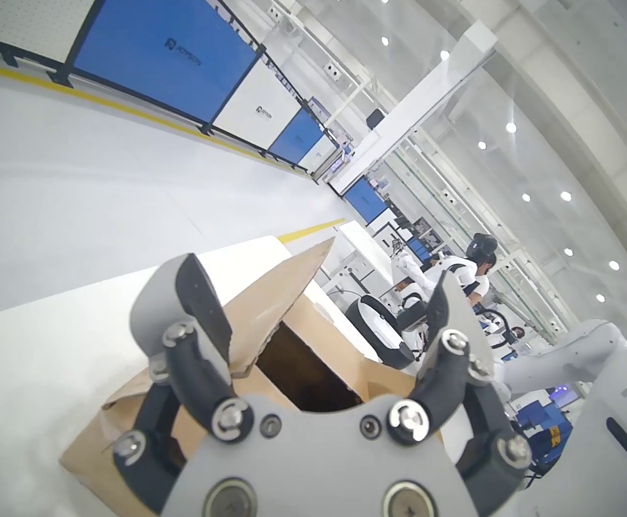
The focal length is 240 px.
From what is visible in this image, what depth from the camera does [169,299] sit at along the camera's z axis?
8.2 cm

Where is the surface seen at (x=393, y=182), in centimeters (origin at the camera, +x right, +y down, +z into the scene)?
(217.1, -206.9, 639.1)

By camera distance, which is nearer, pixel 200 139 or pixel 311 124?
pixel 200 139

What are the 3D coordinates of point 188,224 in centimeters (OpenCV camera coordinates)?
(-84.4, -23.1, 160.3)

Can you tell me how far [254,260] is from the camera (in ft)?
2.19

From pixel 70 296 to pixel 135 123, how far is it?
224.2 cm

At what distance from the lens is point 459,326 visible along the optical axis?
0.09m

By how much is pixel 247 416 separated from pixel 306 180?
549.7 cm

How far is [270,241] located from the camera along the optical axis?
823 mm

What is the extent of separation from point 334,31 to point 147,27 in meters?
4.87

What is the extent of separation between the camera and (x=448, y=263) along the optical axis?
193.2cm

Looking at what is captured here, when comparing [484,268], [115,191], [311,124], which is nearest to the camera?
[115,191]

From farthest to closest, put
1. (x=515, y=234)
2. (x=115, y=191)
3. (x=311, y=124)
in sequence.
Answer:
(x=515, y=234)
(x=311, y=124)
(x=115, y=191)

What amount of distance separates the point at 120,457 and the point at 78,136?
200.9 centimetres

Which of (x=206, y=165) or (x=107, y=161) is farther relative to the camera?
(x=206, y=165)

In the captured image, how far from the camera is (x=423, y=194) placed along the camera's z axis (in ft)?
20.18

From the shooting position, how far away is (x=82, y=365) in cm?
26.7

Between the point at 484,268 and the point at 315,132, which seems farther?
the point at 315,132

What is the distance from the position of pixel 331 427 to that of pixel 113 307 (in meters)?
0.40

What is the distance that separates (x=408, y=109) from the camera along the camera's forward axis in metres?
4.58

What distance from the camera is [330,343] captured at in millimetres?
370

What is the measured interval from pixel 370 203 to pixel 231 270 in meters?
6.01

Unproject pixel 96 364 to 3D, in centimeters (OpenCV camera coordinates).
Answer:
(-26.2, 12.8, 27.8)
